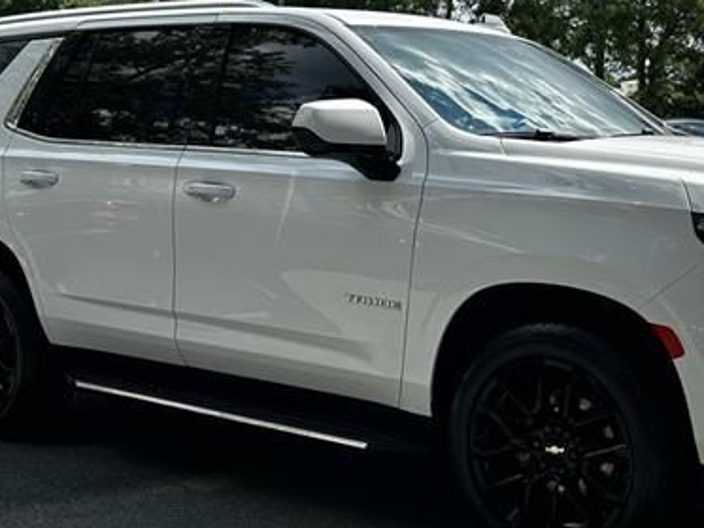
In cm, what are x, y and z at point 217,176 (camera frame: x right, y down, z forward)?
(-54, -36, 490)

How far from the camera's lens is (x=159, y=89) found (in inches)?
211

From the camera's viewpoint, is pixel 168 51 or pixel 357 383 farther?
pixel 168 51

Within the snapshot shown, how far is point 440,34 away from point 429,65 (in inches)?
16.7

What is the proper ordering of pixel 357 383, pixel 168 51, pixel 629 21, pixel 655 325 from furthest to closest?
pixel 629 21
pixel 168 51
pixel 357 383
pixel 655 325

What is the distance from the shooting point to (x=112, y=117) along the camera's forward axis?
5512 millimetres

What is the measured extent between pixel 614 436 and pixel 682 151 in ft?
3.42

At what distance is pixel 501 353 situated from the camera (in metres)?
4.07

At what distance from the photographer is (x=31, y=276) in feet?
18.9

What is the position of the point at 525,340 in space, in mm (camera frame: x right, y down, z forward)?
(588, 259, 4006)

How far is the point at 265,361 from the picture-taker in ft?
15.8

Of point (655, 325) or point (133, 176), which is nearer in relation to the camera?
point (655, 325)

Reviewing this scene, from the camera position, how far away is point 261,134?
4893 mm

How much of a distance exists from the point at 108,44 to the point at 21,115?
60 cm

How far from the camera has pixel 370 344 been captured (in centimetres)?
446

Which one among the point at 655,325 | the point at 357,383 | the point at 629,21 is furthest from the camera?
the point at 629,21

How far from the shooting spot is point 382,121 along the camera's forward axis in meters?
4.40

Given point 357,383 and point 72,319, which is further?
point 72,319

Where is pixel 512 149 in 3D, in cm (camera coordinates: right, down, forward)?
(56, -40, 416)

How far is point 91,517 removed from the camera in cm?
493

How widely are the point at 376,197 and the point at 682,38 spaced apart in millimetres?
46796

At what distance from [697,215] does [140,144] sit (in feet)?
8.66

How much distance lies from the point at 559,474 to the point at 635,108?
1.99m
